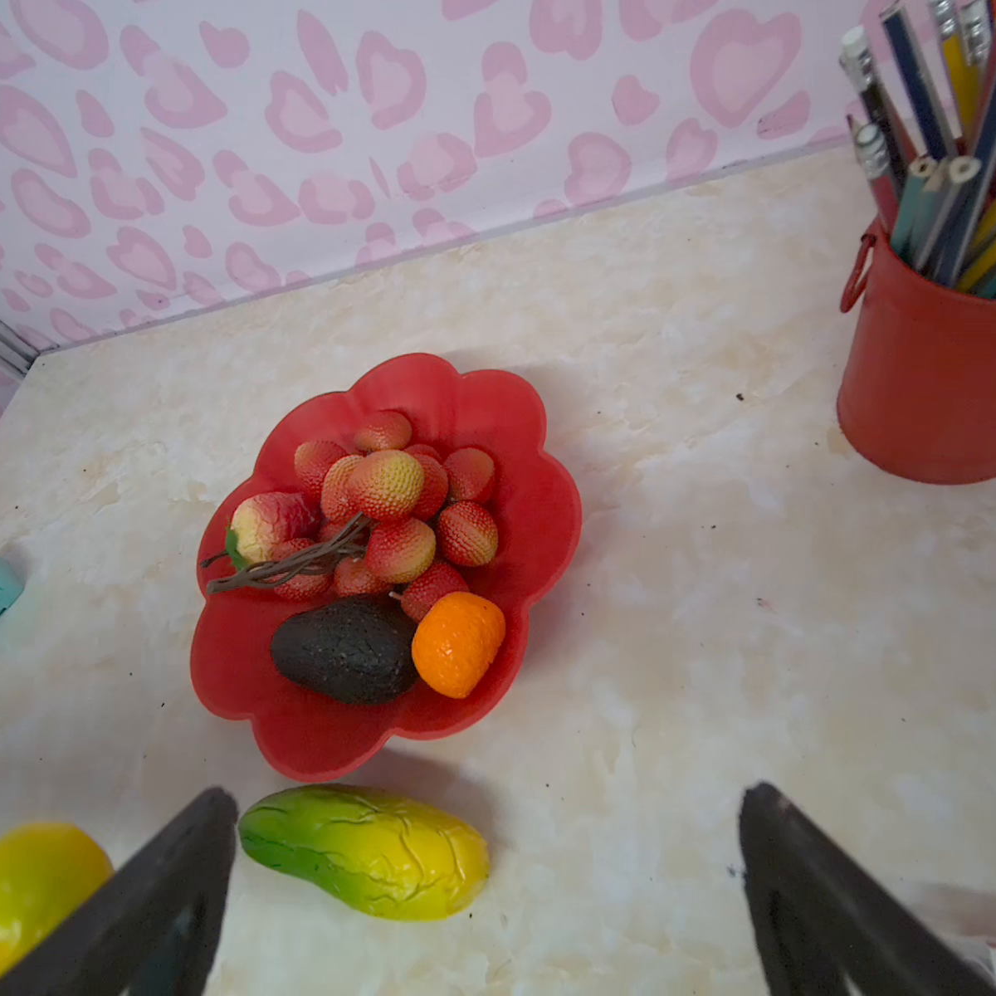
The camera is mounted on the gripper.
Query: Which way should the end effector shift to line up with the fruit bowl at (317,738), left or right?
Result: Left.
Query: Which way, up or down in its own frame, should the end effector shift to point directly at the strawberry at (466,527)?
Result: Down.
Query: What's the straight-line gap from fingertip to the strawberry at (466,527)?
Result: About 232 mm.
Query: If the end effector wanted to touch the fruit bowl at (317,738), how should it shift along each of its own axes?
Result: 84 mm left, 150 mm down, 150 mm forward.
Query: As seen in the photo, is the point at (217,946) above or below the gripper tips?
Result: Below.
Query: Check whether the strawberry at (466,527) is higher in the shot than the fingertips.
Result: Yes.
